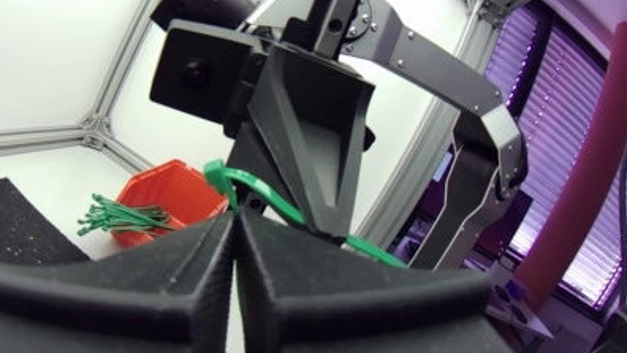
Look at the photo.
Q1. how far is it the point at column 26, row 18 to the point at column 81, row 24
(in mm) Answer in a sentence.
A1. The straight-line distance between the point at column 26, row 18 and the point at column 81, row 24 is 158mm.

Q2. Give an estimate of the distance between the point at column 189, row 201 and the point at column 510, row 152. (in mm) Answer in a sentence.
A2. A straight line from the point at column 189, row 201 to the point at column 510, row 152 would be 602mm long.

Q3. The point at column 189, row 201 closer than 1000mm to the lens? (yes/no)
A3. yes

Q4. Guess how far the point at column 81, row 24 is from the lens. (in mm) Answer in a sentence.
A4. The point at column 81, row 24 lies at roughly 587mm from the camera.

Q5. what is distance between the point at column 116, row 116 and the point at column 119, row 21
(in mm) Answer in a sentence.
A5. The point at column 116, row 116 and the point at column 119, row 21 are 251mm apart.

